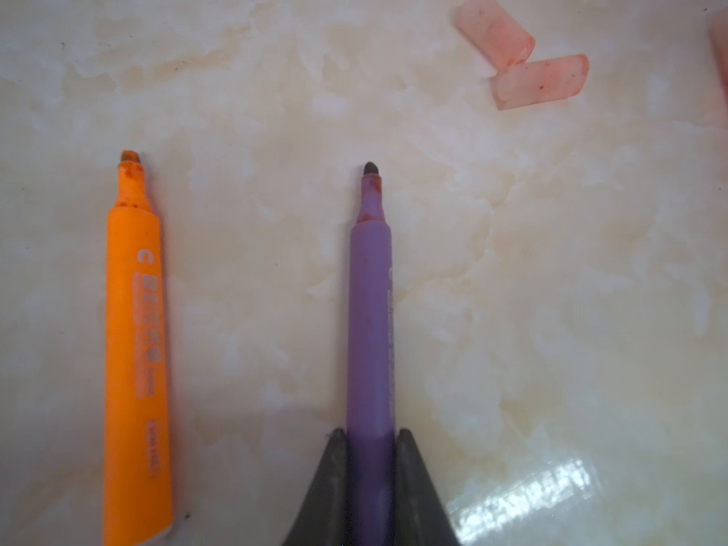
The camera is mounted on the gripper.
For this image, is the surface at [386, 209] less than 200 millimetres away from the camera? Return a boolean. Answer: true
i need the depth for the tabletop at [558, 331]
Answer in mm. Answer: 112
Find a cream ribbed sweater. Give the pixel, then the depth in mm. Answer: not in this picture
What's the camera's distance to the bare orange pen at [135, 331], in mm? Answer: 95
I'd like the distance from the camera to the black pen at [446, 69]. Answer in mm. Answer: not visible
I'd like the distance from the camera to the surface at [42, 228]. Answer in mm. Answer: 116
